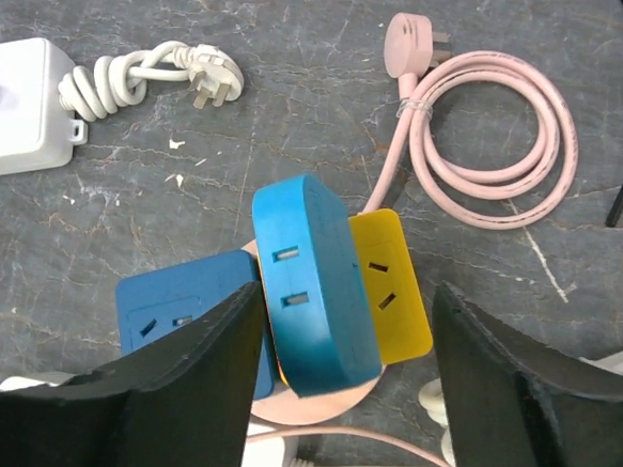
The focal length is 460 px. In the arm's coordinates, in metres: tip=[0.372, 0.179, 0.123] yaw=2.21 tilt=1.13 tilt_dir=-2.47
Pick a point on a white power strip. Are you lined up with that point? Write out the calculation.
White power strip: pixel (16, 136)
Going straight down, the gripper lands at: (347, 290)
Error right in the image ~ -0.207 m
Error up in the image ~ 0.108 m
Image right, in the arm's axes = (cos(yaw), sin(yaw)) = (cos(2.21), sin(2.21)) = (-0.597, 0.803)
Image up, in the arm's axes = (-sin(yaw), cos(yaw)) = (-0.803, -0.597)
Move = error right * image right + error up * image up = -0.207 * (-0.597, 0.803) + 0.108 * (-0.803, -0.597) = (0.037, -0.231) m
Target = tip + move = (0.372, 0.179) + (0.037, -0.231) = (0.409, -0.052) m
Length of the move = sqrt(0.037**2 + (-0.231)**2) = 0.234 m
Lined up (within 0.02 m)? 0.234 >= 0.02, so no
